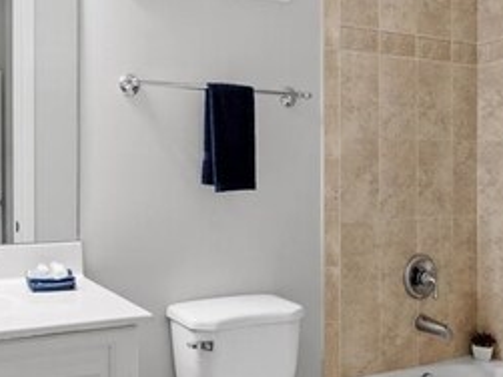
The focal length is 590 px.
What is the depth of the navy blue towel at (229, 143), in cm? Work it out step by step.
Endpoints: (229, 83), (229, 192)
Actual size: about 32.5 cm
Apparent size = 192 - 83 = 109 px
Depth = focal length * actual size / apparent size = 590 * 32.5 / 109 = 175.9 cm
